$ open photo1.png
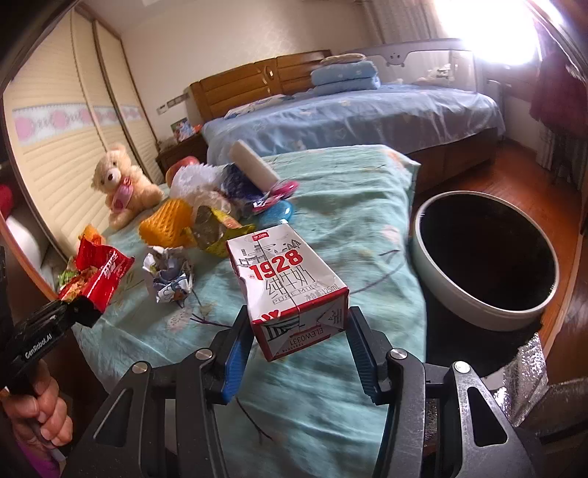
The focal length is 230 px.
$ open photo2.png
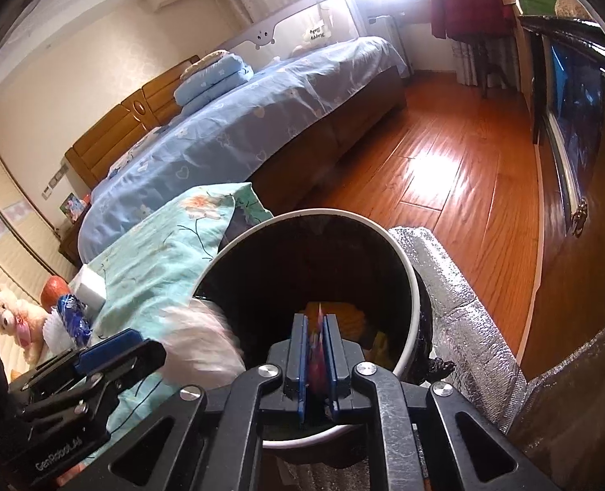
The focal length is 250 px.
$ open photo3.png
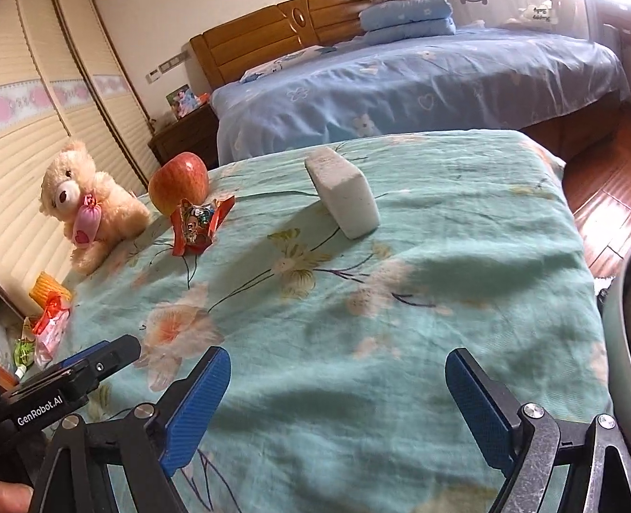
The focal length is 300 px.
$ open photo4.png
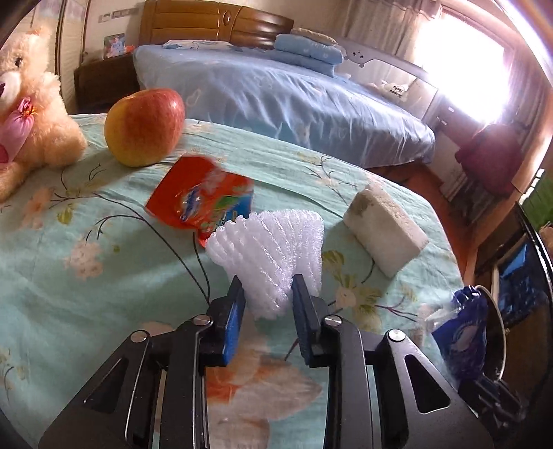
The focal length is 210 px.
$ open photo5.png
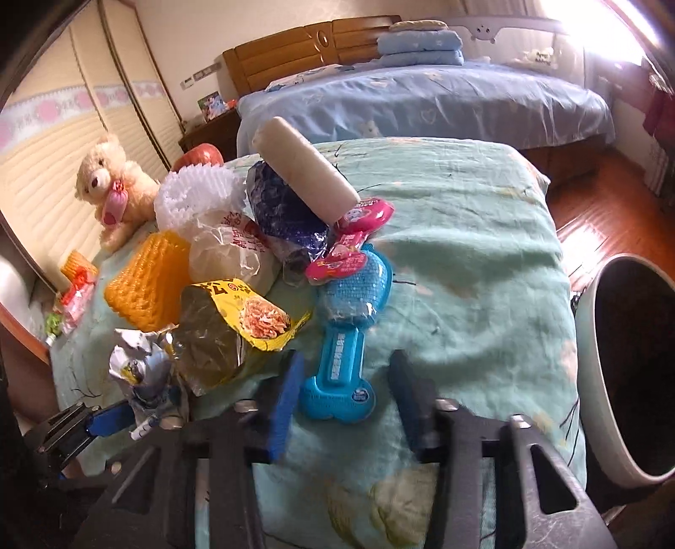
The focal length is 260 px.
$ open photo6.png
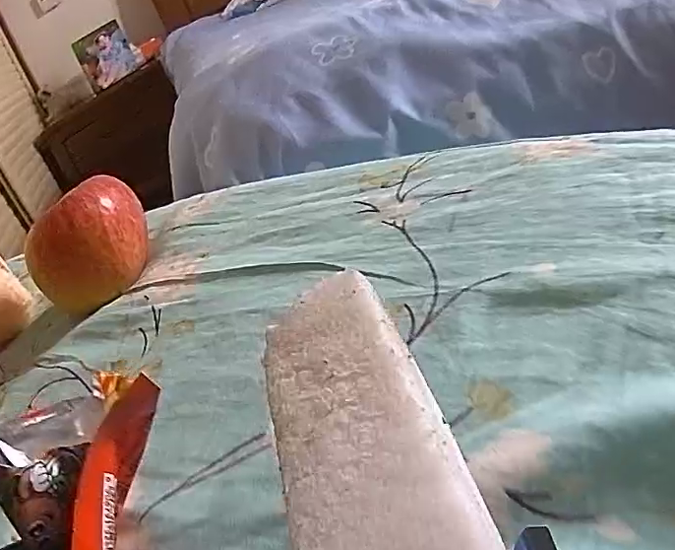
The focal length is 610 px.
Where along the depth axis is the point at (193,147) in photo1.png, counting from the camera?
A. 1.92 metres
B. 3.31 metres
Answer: A
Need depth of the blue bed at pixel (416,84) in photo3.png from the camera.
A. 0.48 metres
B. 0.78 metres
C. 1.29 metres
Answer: A
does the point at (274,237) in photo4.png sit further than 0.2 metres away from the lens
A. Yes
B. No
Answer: B
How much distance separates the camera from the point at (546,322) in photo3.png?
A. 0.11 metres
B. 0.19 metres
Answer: A
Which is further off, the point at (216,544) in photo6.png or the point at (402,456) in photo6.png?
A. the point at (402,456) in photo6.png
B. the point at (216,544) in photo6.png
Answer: B
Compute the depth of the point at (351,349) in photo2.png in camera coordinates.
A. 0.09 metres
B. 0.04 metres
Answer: A
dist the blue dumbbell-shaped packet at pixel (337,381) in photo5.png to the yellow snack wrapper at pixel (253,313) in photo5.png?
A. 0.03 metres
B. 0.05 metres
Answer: B
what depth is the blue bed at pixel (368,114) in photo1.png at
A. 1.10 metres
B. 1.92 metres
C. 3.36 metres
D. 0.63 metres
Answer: D
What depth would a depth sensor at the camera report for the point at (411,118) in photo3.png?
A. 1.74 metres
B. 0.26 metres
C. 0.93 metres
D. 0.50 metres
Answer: D
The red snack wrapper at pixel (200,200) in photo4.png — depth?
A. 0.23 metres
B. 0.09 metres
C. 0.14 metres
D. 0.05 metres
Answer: C
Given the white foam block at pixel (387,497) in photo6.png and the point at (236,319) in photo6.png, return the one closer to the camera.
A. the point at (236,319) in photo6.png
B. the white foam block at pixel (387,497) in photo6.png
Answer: B
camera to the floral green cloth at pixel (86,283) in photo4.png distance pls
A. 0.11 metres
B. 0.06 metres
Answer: A
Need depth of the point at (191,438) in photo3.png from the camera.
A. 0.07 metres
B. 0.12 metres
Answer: A
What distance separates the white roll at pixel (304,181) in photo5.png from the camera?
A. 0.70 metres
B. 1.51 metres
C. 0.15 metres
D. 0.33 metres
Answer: C
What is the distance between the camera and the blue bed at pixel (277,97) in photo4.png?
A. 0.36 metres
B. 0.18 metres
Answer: A
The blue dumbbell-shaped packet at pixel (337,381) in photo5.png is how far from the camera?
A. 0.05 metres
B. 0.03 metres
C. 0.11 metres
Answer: C
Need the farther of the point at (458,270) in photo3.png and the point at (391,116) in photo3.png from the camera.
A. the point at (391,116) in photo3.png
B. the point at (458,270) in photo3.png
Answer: A
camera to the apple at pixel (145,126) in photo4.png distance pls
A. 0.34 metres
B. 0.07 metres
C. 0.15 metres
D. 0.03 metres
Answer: C
